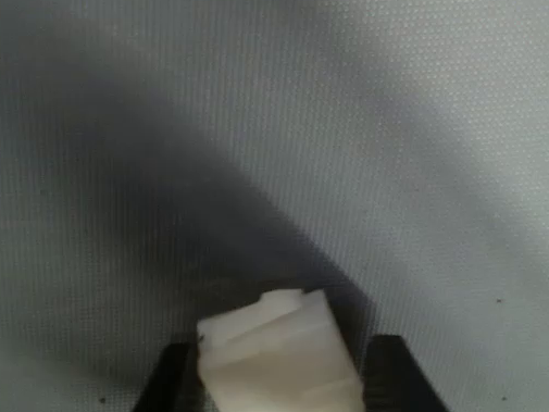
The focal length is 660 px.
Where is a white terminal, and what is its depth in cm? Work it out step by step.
Pixel: (277, 372)
Opposite edges: (213, 399), (344, 344)
Size in pixels = √((344 - 213)² + (399 - 344)²) = 142 px
Real size ≈ 2.5 cm
Distance = focal length × real size / size in pixels = 660 × 2.5 / 142 = 11.6 cm
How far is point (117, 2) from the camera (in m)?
0.10
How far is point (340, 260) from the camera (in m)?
0.12
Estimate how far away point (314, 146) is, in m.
0.11
